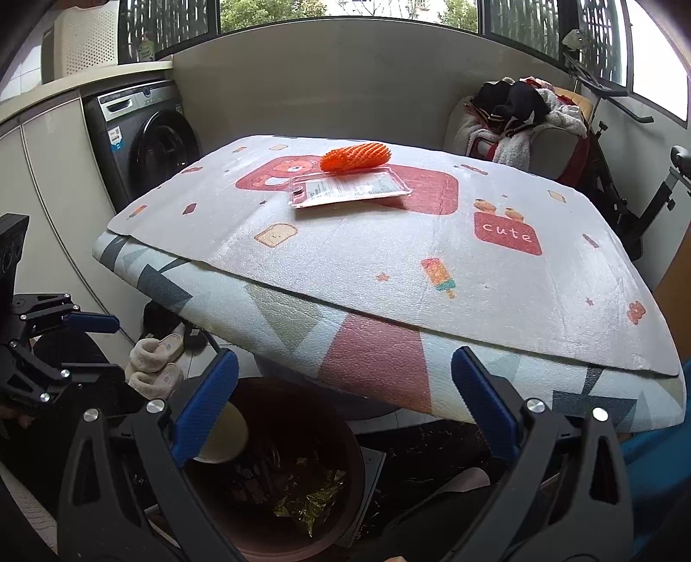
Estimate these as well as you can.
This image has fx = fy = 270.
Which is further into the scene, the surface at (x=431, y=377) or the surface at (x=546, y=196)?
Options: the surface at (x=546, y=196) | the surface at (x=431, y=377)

the surface at (x=546, y=196)

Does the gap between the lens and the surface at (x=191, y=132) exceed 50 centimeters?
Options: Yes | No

Yes

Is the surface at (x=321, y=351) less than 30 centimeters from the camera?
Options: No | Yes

Yes

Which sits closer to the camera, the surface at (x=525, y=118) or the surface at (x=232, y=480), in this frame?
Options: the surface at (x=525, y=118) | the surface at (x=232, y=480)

the surface at (x=232, y=480)

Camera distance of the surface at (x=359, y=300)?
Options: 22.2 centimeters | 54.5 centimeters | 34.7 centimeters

22.2 centimeters

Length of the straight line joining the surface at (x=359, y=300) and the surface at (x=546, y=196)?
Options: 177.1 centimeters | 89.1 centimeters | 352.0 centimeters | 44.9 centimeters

44.9 centimeters

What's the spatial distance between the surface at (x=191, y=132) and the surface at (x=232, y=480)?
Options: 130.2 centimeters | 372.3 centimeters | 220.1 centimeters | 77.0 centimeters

130.2 centimeters

